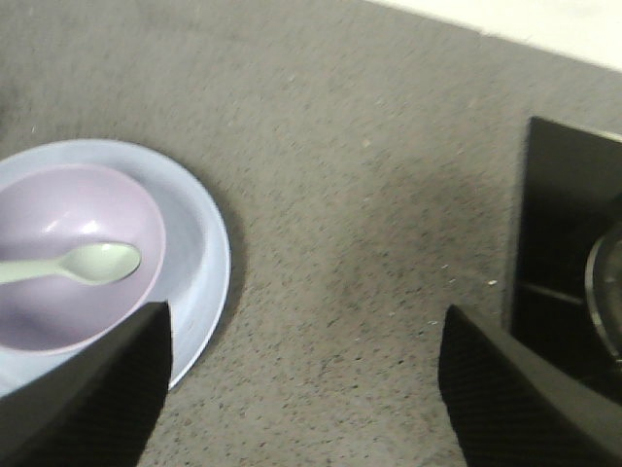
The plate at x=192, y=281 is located 0.262 m from the end effector's fingertips.
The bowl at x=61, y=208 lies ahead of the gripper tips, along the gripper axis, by 0.241 m.
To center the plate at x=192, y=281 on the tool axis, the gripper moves 0.087 m left and 0.106 m down.
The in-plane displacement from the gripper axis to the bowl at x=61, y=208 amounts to 0.184 m left and 0.053 m down.
